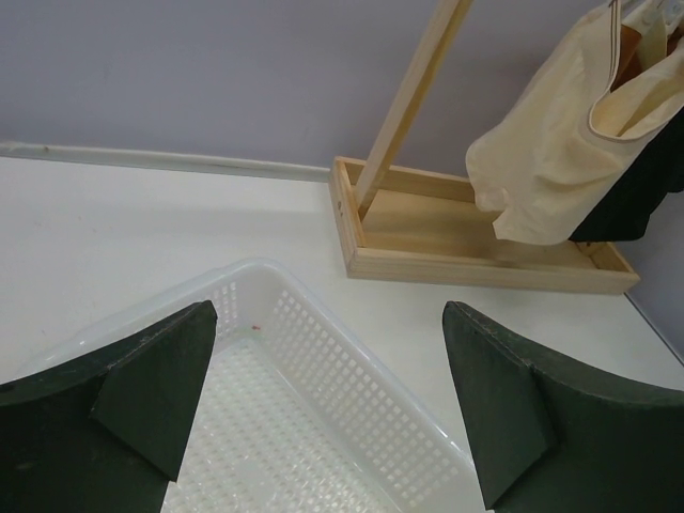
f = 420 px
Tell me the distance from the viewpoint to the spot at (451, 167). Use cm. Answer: Depth: 86.6 cm.
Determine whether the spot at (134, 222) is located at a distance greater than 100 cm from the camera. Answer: nope
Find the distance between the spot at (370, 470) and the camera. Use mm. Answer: 434 mm.
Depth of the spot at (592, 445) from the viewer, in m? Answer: It's about 0.061 m away.
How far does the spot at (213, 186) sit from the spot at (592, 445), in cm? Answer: About 65.6 cm apart.
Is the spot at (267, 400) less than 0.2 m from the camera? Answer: nope
